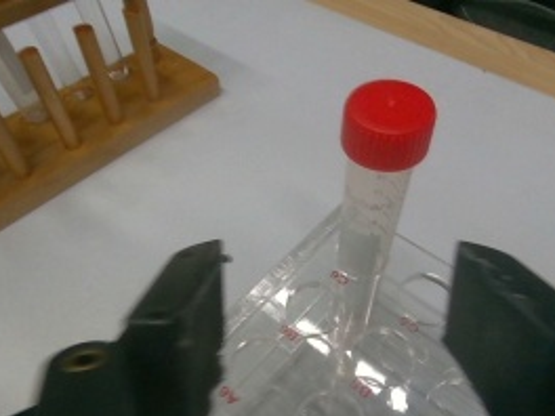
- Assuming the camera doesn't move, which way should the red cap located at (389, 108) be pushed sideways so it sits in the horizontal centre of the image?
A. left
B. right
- A
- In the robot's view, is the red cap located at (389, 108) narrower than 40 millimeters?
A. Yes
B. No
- A
